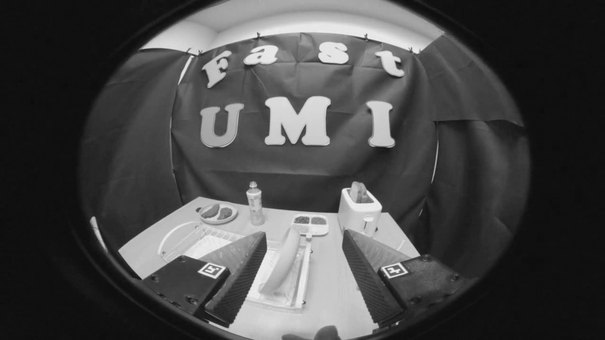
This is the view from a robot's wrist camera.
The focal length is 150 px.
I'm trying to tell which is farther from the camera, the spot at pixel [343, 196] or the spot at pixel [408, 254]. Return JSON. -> {"value": "spot at pixel [343, 196]"}
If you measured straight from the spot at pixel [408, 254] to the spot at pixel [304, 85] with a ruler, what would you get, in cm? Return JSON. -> {"value_cm": 102.5}
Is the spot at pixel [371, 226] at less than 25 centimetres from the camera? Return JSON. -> {"value": false}
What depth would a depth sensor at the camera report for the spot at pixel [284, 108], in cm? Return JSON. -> {"value_cm": 73.2}
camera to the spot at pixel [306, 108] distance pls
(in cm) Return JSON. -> {"value_cm": 73.4}
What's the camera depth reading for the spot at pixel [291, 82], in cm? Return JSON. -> {"value_cm": 69.4}
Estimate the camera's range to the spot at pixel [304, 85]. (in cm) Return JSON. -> {"value_cm": 70.0}
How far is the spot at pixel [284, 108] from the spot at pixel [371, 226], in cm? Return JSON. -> {"value_cm": 75.4}
